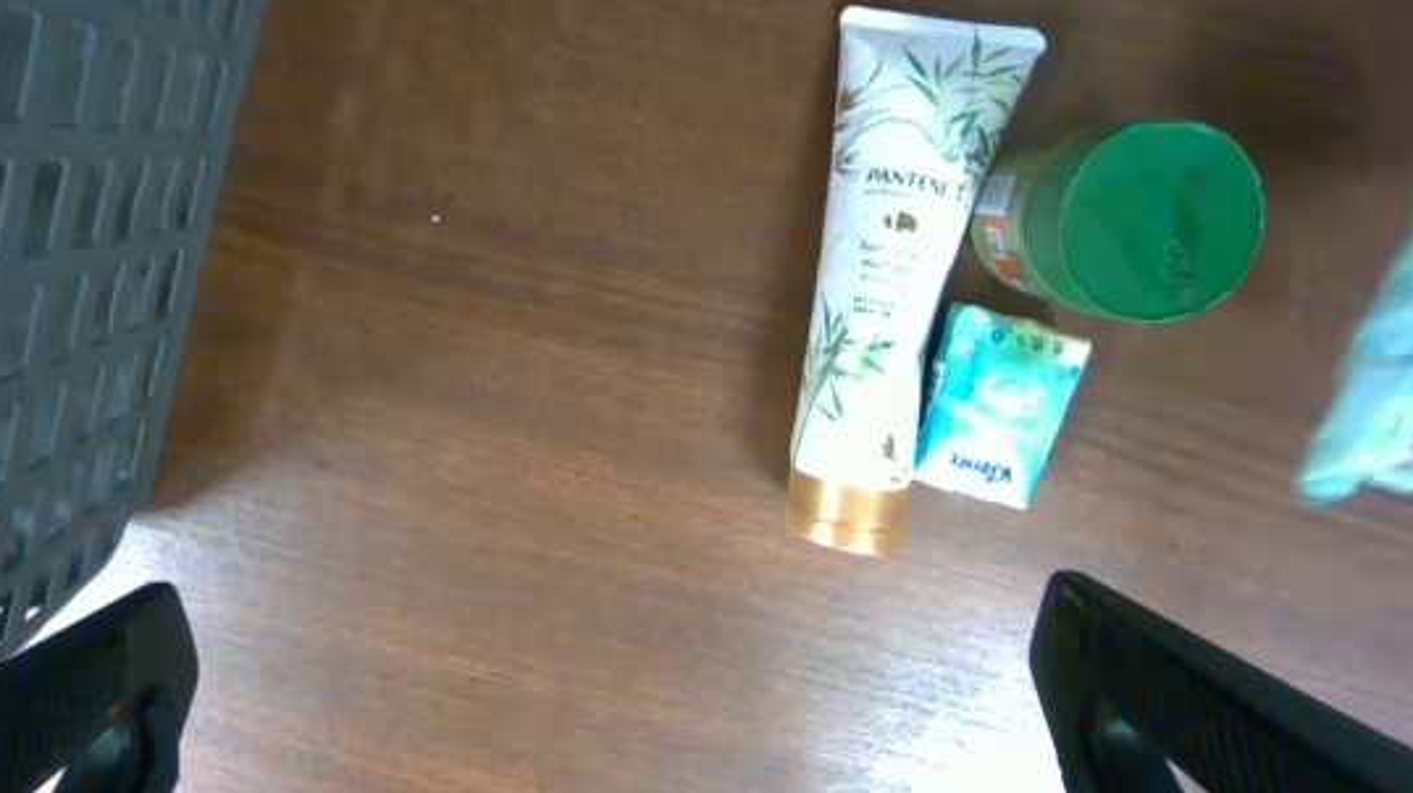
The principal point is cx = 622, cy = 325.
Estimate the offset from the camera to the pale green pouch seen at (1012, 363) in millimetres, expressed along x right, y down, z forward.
[155, 15, 335]
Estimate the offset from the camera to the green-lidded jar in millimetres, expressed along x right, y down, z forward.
[160, -35, 273]
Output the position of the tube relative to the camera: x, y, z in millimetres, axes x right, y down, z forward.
[121, -97, 326]
